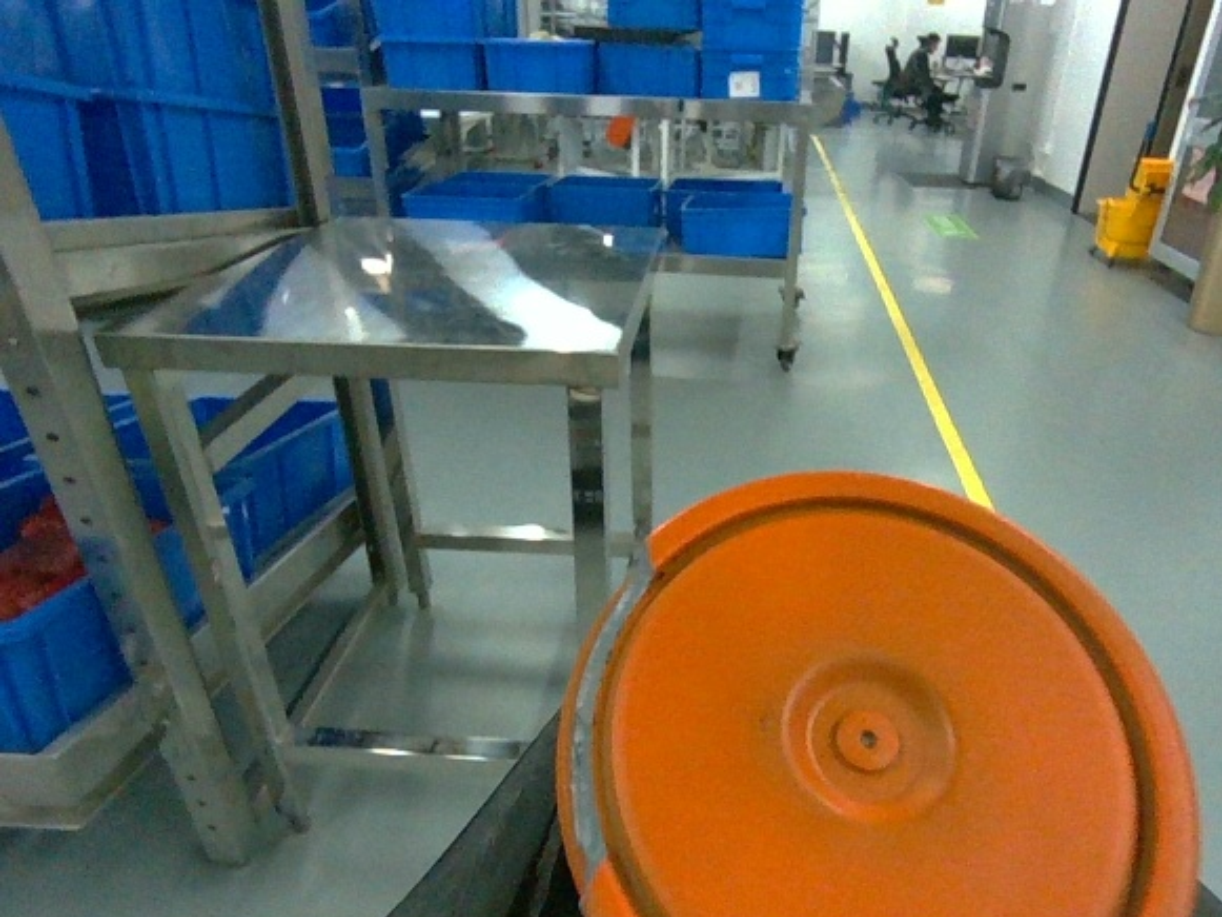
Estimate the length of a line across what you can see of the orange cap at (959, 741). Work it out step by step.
True size ≈ 4.8 cm
Edges: (562, 741), (1180, 741)
Size in pixels = 1180 − 562 = 618 px
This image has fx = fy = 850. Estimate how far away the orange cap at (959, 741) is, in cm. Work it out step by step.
Depth = focal length × true size ÷ size in pixels = 850 × 4.8 ÷ 618 = 6.6 cm
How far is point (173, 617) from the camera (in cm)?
101.0
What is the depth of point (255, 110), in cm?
125.7
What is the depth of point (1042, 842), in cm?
6.4
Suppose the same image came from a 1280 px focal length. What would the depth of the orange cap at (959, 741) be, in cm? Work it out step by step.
Depth = focal length × true size ÷ size in pixels = 1280 × 4.8 ÷ 618 = 9.9 cm
